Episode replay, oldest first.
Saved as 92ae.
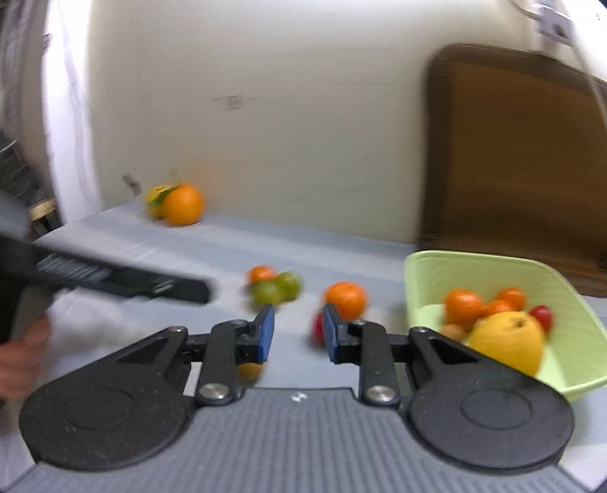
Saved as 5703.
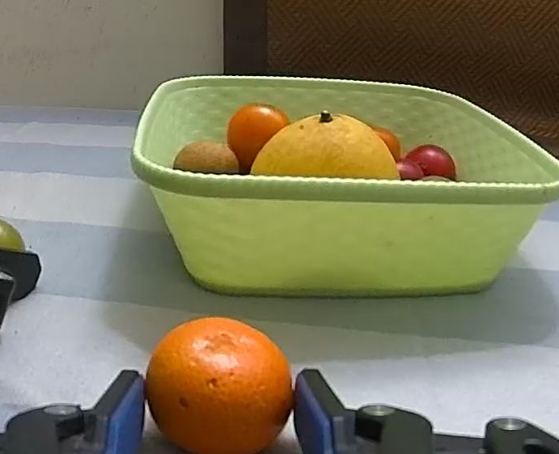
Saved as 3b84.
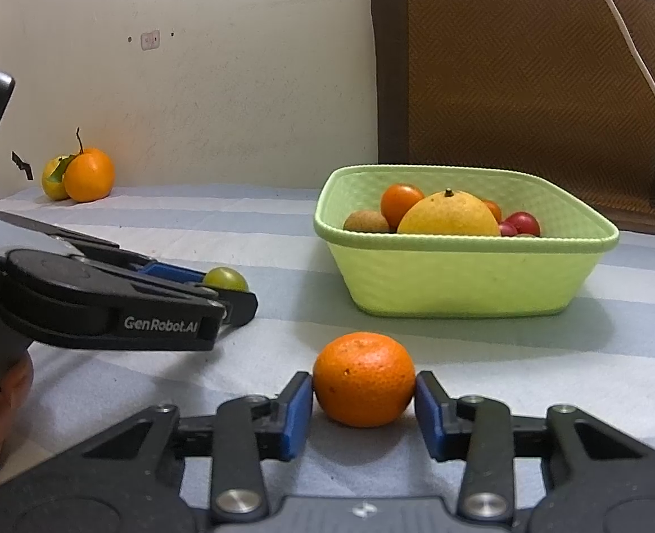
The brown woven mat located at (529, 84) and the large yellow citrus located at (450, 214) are two hundred eighty-six millimetres apart.
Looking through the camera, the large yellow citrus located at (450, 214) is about two hundred twenty-five millimetres away.
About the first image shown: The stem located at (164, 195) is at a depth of five hundred forty millimetres.
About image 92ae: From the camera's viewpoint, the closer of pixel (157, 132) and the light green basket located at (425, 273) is the light green basket located at (425, 273).
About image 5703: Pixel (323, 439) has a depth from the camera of one hundred six millimetres.
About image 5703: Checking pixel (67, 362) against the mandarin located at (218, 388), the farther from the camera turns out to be pixel (67, 362).
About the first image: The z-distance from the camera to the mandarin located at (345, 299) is two hundred forty-three millimetres.
